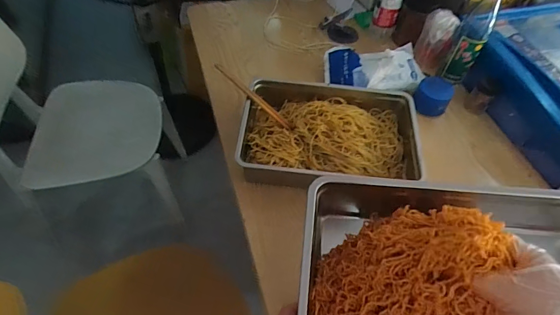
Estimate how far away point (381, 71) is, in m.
0.79
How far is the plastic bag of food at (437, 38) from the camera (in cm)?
85.6
